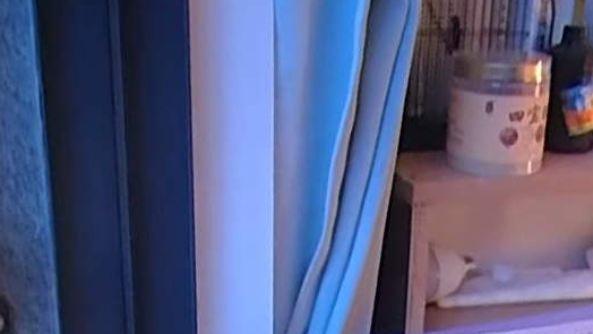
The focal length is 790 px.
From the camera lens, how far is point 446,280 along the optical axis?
2.868 ft

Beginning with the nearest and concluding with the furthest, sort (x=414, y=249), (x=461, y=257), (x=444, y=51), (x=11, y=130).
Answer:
(x=11, y=130) < (x=414, y=249) < (x=444, y=51) < (x=461, y=257)

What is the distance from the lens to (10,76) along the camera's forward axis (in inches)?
18.59

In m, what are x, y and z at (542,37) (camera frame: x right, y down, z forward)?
(0.256, -0.134, 0.813)

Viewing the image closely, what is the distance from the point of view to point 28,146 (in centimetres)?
48.8

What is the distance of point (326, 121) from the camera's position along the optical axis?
0.622 metres

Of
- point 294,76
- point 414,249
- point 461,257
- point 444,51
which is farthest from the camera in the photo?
point 461,257

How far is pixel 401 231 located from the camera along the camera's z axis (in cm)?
68.3

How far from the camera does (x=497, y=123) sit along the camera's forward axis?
0.697 metres

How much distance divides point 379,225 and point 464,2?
25.8cm

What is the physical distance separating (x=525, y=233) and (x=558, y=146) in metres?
0.156

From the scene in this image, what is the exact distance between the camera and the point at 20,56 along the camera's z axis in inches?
18.51

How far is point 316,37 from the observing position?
540 mm

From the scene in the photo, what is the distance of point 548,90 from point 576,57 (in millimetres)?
133

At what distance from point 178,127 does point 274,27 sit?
100 millimetres

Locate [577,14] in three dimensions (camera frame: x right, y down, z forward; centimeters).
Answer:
(30.4, -16.6, 84.5)

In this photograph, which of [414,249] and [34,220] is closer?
[34,220]

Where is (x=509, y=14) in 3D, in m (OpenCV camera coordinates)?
(0.217, -0.156, 0.798)

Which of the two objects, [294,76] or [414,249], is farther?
[414,249]

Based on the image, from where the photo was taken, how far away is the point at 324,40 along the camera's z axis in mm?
554

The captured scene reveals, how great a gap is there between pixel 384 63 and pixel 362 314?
23.5cm

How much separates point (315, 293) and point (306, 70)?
0.187 metres

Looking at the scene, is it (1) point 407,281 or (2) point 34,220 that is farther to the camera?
(1) point 407,281
